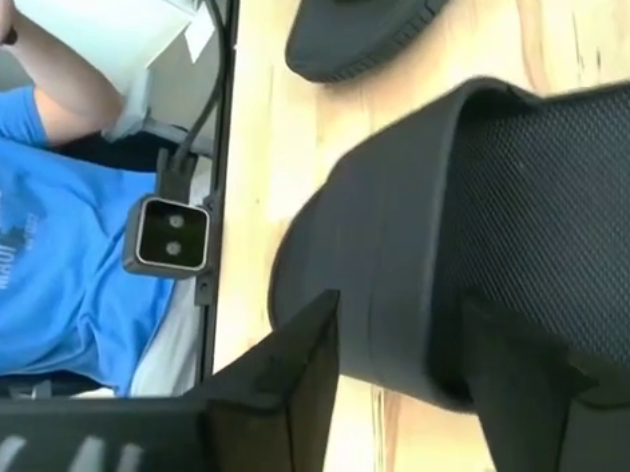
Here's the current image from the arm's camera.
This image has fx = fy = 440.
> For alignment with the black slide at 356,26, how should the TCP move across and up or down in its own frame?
1.5cm left, then 7.6cm up.
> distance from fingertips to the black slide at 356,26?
Approx. 15.4cm.
